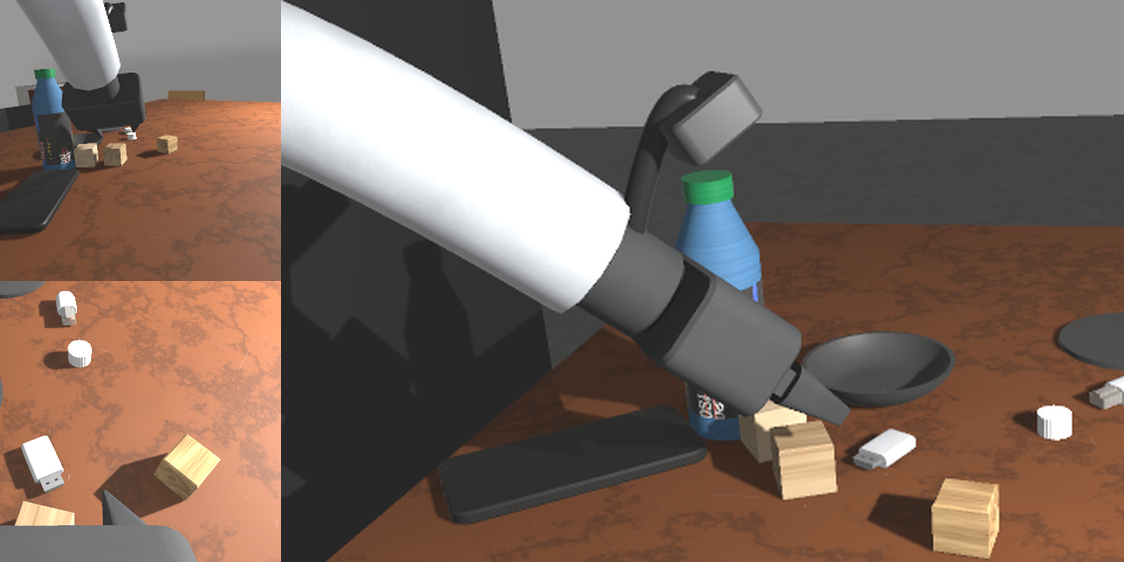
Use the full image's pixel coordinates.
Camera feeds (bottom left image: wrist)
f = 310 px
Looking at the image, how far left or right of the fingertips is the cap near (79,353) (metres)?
0.011 m to the right

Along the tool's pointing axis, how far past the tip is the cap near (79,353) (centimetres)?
Approx. 12.5 cm

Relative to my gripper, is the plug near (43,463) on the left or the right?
Left

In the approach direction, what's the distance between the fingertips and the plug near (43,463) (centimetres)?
Approx. 5.6 cm

